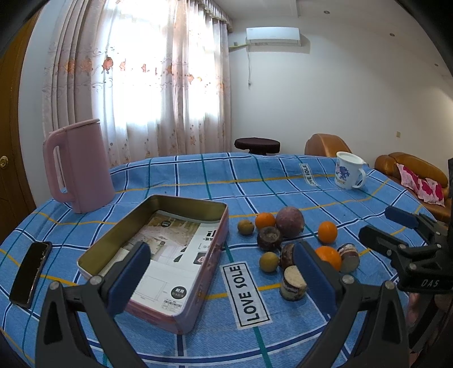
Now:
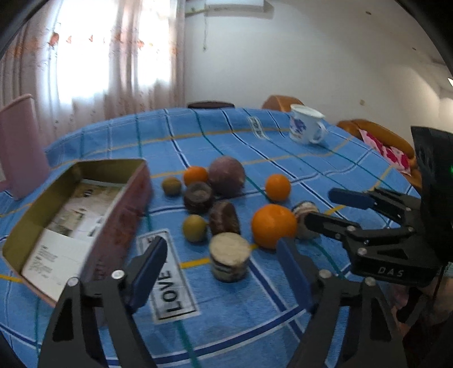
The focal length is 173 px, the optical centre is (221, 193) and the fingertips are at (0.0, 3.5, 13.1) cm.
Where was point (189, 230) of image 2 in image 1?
[265, 263]
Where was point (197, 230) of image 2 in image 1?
[272, 263]
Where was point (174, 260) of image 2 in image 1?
[253, 284]
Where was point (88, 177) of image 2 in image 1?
[164, 209]
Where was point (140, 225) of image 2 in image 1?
[221, 257]
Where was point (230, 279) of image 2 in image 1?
[294, 298]
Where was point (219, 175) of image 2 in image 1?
[287, 223]
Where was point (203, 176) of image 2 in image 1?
[272, 222]
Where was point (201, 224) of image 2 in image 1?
[276, 259]
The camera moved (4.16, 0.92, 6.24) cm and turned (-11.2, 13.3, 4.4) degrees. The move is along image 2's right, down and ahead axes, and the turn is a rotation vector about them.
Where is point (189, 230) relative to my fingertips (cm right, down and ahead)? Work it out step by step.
In image 1: (265, 263)
Lens distortion: too large to triangulate
Estimated depth ≈ 15.4 cm
Right of the camera ≈ -3.0 cm
Down from the camera ≈ 3.3 cm
Offset = (right, down, depth) - fingertips = (-3.0, 3.3, 15.4) - (0.0, 3.5, 13.1) = (-3.0, -0.2, 2.3) cm
If I closed now, would that point be between the fingertips? no
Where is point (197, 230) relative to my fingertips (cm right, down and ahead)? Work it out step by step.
In image 1: (272, 263)
Lens distortion: too large to triangulate
Estimated depth ≈ 15.4 cm
Right of the camera = (x - centre x) * depth / focal length = (197 - 221) * 15.4 / 173 = -2.1 cm
Down from the camera = (y - centre y) * depth / focal length = (230 - 193) * 15.4 / 173 = 3.3 cm
Offset = (right, down, depth) - fingertips = (-2.1, 3.3, 15.4) - (0.0, 3.5, 13.1) = (-2.1, -0.2, 2.3) cm
If I closed now, would that point be between the fingertips? no
